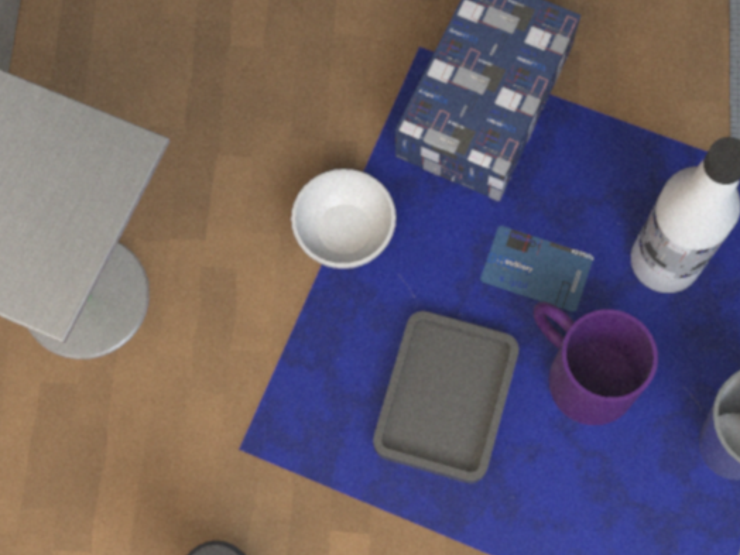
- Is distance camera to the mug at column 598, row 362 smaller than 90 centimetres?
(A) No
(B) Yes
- A
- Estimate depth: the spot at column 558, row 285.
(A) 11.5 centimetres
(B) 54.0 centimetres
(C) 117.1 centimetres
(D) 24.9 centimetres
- C
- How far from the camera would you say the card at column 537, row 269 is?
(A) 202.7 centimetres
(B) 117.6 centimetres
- B
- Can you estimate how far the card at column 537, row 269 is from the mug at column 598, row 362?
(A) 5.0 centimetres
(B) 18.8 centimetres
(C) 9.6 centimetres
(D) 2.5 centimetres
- C
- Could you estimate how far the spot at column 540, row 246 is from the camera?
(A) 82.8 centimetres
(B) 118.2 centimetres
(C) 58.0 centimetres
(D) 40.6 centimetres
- B
